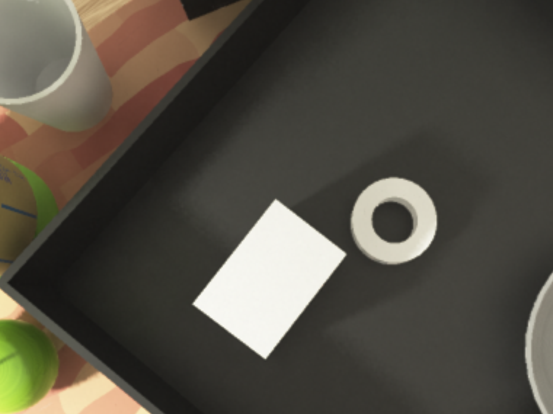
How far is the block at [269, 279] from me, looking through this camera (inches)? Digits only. 17
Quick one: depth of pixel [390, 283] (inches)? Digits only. 19
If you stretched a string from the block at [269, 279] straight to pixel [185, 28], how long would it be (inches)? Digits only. 8
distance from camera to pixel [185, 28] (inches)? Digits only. 20
